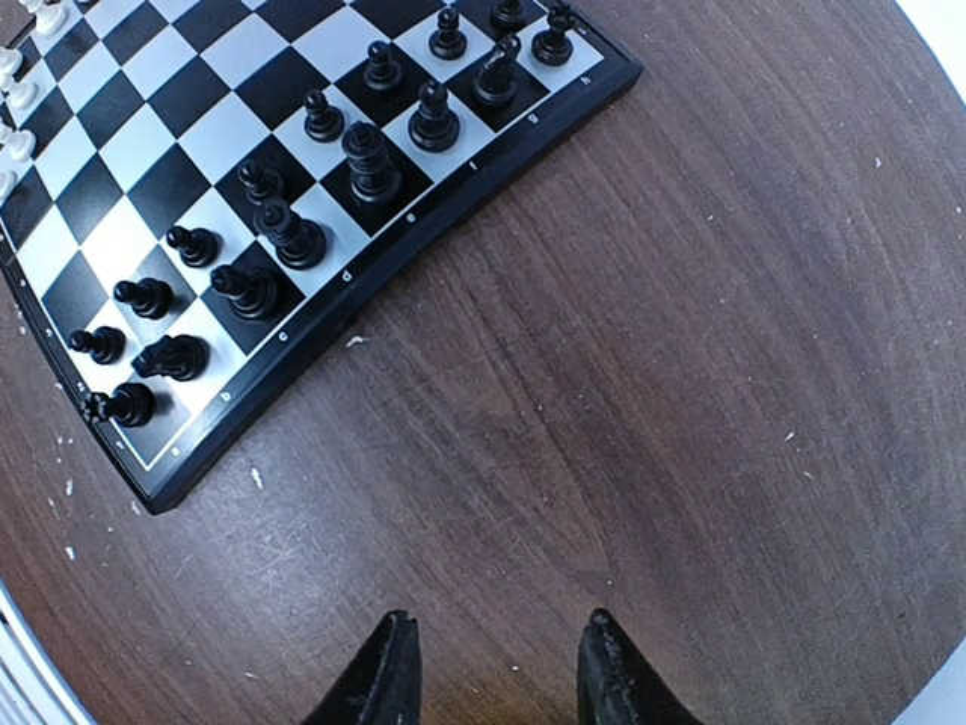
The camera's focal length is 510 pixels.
How far is the board @ (x=162, y=91) laterally from where the fingertips are, in m? 0.148 meters left, approximately.
How far is the black chessmen @ (x=433, y=124) laterally from where the fingertips are, in m? 0.023 meters left, approximately.
the depth at the black chessmen @ (x=433, y=124), in m? Roughly 0.174 meters from the viewpoint.
The board @ (x=162, y=91): how far in front of the fingers, along the direction the hand points, in m? The board @ (x=162, y=91) is 0.143 meters ahead.
In the end effector's frame, what's the up/down move from the current aim to the black chessmen @ (x=433, y=124), in m? A correction of 0.096 meters up.
